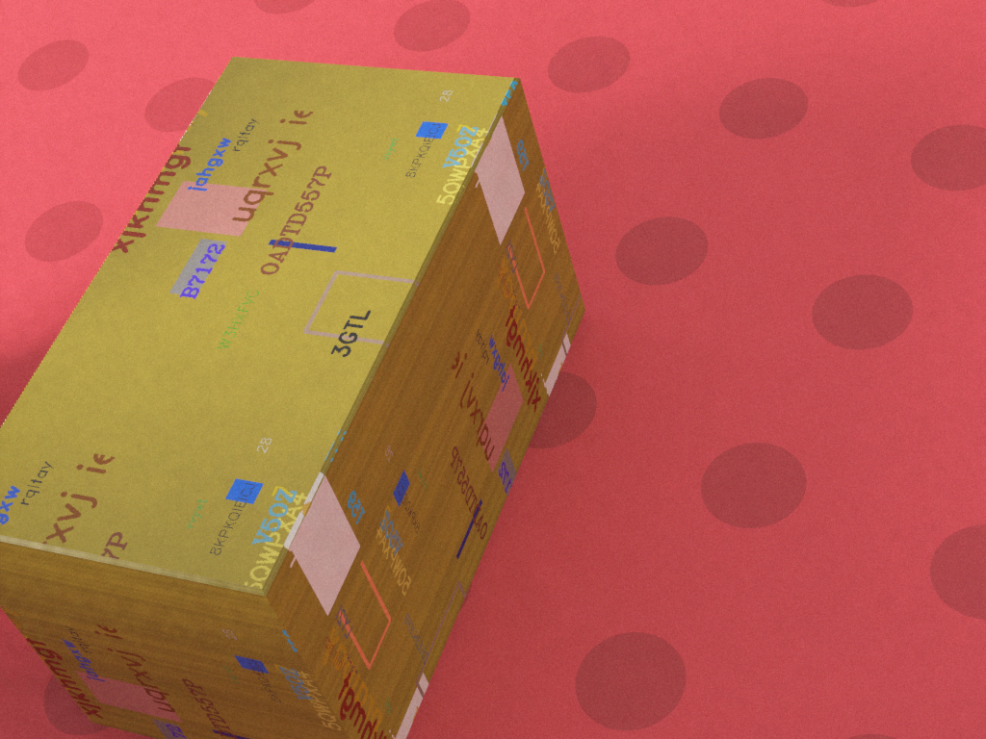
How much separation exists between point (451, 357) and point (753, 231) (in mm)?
104

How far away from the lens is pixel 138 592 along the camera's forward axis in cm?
31.5

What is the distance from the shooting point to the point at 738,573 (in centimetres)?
36.6

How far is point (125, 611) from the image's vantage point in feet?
1.06

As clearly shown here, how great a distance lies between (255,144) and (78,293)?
0.370 ft

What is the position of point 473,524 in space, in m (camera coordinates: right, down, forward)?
(-0.004, 0.032, 0.376)

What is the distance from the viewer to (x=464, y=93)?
36.7 cm

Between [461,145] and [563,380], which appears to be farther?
[563,380]

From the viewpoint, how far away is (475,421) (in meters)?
0.37

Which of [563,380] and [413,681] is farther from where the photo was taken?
[563,380]

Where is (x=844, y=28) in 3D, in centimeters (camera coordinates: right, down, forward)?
(9.0, -8.7, 46.3)

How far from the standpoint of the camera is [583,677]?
35.9cm

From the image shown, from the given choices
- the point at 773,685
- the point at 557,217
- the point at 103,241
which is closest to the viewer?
the point at 773,685

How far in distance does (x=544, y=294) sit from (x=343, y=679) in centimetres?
10.6

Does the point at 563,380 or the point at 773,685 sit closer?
the point at 773,685

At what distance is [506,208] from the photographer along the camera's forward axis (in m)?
0.37

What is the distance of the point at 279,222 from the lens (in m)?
0.35

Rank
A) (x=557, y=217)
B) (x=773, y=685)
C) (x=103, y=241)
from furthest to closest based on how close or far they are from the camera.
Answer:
(x=103, y=241), (x=557, y=217), (x=773, y=685)

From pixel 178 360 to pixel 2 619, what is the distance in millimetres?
100

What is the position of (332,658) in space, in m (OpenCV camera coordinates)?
(-0.029, 0.052, 0.324)

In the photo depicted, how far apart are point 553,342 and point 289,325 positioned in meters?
0.09

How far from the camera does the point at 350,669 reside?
1.086 ft
